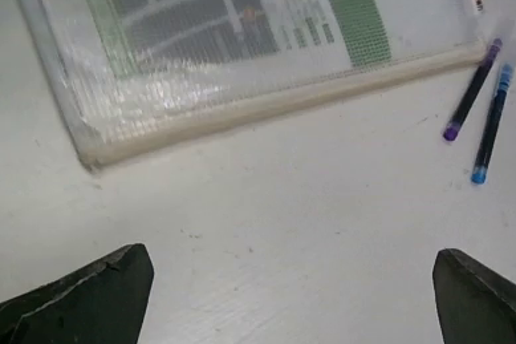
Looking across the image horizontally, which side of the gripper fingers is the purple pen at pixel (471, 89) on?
Right
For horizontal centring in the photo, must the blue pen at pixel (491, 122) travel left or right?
Left
